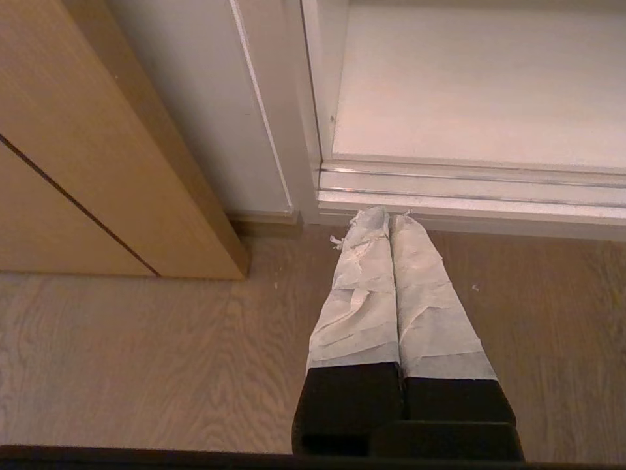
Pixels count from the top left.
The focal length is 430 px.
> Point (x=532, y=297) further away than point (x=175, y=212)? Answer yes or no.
Yes.
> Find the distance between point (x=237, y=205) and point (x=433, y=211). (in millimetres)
349 mm.
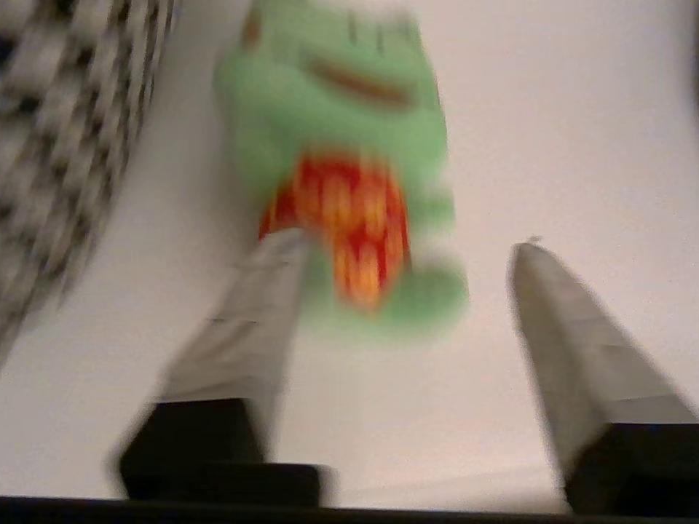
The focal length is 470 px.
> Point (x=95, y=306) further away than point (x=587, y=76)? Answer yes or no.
No.
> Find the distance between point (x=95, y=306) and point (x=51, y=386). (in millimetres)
39 mm.
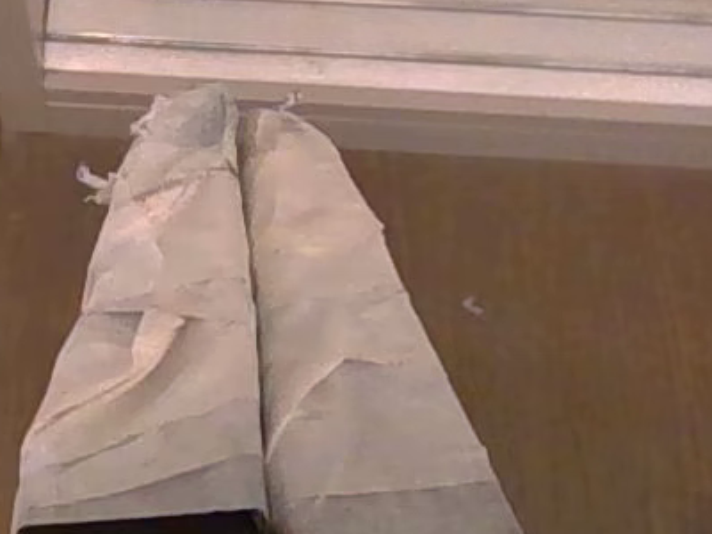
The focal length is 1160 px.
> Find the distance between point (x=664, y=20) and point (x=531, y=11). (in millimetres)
89 mm.
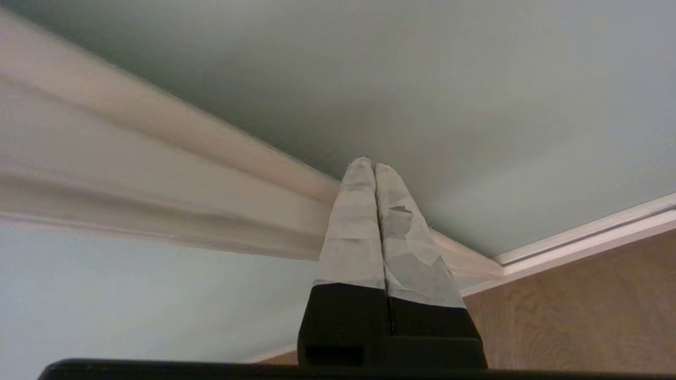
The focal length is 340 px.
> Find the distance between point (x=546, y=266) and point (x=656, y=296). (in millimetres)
195 mm.
